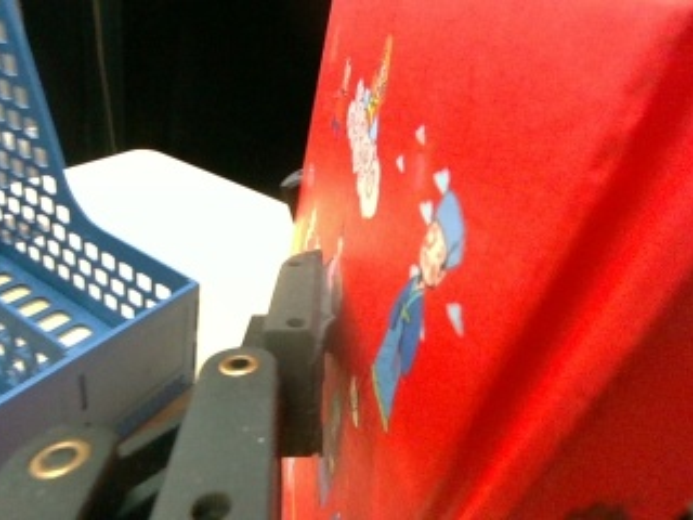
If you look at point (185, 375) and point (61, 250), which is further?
point (61, 250)

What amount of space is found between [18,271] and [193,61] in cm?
110.6

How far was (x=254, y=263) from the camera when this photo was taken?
1.564ft

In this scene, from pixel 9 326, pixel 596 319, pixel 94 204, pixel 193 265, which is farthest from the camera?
pixel 94 204

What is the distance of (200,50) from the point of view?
1.284 m

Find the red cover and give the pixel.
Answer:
(540, 217)

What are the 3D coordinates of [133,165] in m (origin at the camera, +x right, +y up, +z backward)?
(-0.277, 0.123, -0.599)

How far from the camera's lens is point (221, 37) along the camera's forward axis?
123.3cm

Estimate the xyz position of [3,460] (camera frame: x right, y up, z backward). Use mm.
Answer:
(-154, -90, -204)

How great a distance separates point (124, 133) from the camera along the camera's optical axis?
150.6cm

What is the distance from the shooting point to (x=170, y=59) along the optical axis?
1.346m

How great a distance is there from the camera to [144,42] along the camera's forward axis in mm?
1357

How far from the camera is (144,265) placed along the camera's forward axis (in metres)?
0.304

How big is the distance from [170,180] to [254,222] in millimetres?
135

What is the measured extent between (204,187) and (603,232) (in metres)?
0.598

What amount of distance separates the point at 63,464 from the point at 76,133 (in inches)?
65.31

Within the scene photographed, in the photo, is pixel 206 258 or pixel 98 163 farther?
pixel 98 163

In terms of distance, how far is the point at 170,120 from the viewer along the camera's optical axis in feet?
4.756
